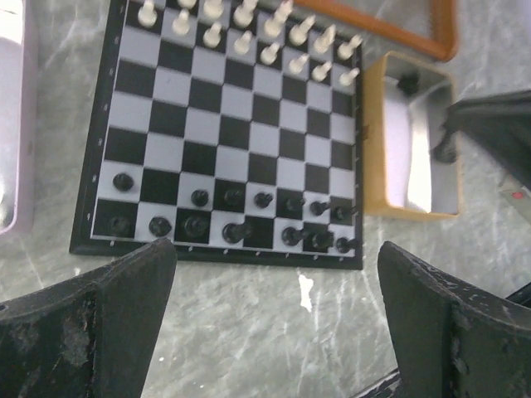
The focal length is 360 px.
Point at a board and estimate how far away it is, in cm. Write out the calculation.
Location: (213, 123)
Edges: (90, 124), (360, 139)
Span in the image = sqrt((360 - 90)**2 + (139 - 124)**2) = 270 px
True span ~ 27.8 cm
Depth = focal length * true span / span in the image = 360 * 27.8 / 270 = 37.1 cm
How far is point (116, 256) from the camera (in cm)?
29.1
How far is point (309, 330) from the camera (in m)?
0.372
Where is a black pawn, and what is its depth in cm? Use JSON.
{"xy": [123, 182], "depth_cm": 29.9}
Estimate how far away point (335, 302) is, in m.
0.391
